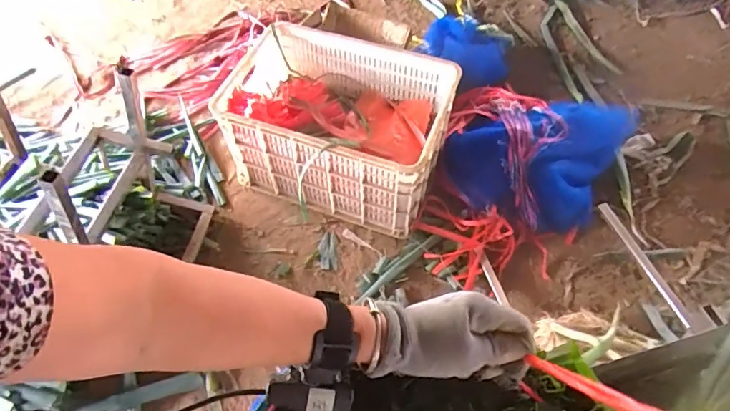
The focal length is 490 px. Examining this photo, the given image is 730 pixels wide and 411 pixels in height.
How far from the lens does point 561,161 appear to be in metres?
1.316

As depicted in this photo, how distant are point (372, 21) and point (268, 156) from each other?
634mm

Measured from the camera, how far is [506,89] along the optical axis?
4.903 feet

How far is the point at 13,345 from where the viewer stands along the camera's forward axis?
8.97 inches

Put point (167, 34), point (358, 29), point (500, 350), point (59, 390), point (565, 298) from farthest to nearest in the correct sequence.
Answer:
point (167, 34)
point (358, 29)
point (565, 298)
point (59, 390)
point (500, 350)

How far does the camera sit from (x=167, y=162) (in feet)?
4.698

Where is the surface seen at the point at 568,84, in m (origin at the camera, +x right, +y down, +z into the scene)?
(0.696, -0.416, 1.656)

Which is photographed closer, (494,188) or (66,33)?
(494,188)

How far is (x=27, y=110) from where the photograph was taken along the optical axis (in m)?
1.589

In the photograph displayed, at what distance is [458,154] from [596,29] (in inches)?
36.25

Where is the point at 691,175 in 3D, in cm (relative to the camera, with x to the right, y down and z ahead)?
(97.6, -9.2, 147.2)

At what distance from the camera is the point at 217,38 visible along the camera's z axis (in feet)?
5.610

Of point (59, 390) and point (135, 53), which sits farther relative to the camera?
point (135, 53)

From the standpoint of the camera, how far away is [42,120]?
1585 millimetres

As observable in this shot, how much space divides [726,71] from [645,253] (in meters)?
0.879

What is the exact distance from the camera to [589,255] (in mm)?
1317

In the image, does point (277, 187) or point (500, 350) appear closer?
point (500, 350)

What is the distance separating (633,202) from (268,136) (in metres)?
1.046

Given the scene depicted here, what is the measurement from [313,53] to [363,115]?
0.747 ft

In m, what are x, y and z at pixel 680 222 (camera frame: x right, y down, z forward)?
(0.884, 0.044, 1.387)

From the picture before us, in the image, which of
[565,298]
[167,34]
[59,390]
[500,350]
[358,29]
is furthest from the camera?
[167,34]

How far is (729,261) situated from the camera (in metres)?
1.331

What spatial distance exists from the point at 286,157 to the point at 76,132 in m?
0.831
